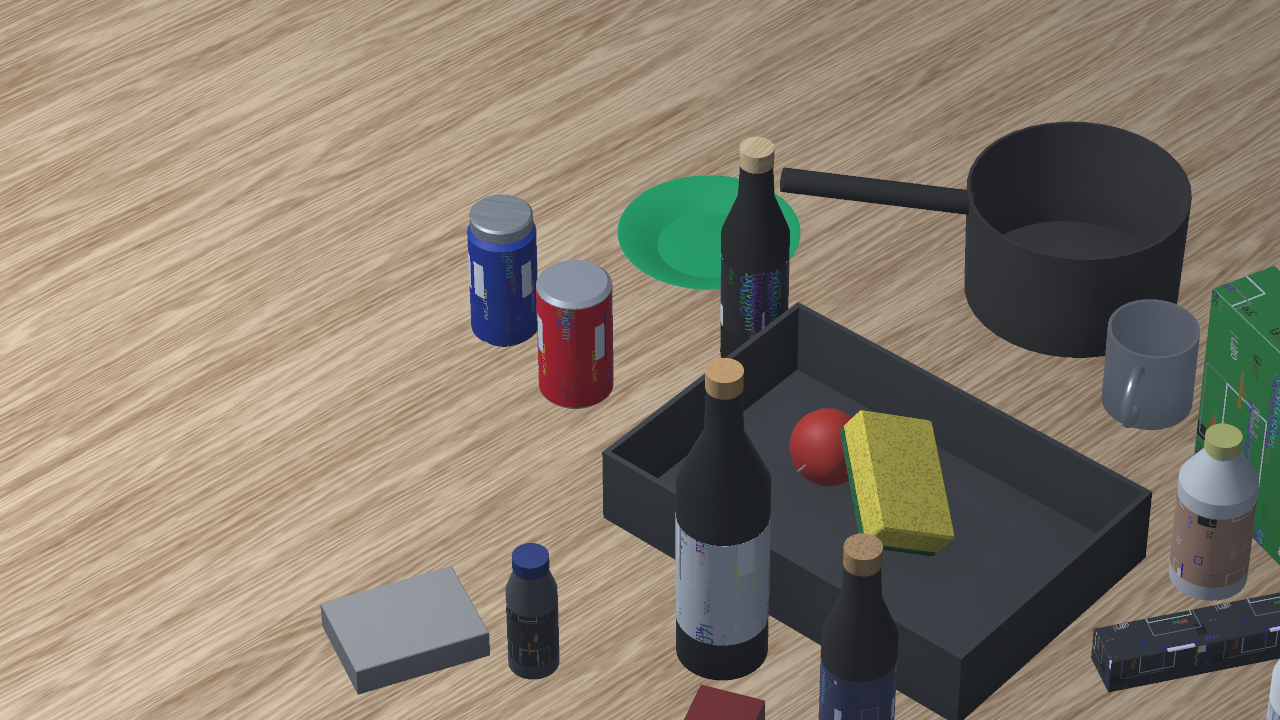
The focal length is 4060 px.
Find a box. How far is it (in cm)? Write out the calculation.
Pixel: (405, 630)
Endpoints: (335, 650), (474, 608)
Span in the image = √((474 − 335)² + (650 − 608)²) = 145 px
Actual span ≈ 12.0 cm
Depth = focal length × actual span ÷ span in the image = 4060 × 12.0 ÷ 145 = 336.0 cm
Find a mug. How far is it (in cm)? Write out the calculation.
Pixel: (1150, 364)
Endpoints: (1143, 429), (1157, 300)
Span in the image = √((1157 − 1143)² + (429 − 300)²) = 130 px
Actual span ≈ 11.5 cm
Depth = focal length × actual span ÷ span in the image = 4060 × 11.5 ÷ 130 = 359.2 cm
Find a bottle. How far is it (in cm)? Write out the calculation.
Pixel: (859, 641)
Endpoints: (823, 625), (896, 628)
Span in the image = √((896 − 823)² + (628 − 625)²) = 73 px
Actual span ≈ 5.6 cm
Depth = focal length × actual span ÷ span in the image = 4060 × 5.6 ÷ 73 = 311.5 cm
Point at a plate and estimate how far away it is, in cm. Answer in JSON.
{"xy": [685, 229], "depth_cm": 375.7}
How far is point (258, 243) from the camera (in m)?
3.75
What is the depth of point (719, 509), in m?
3.19
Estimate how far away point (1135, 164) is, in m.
3.70
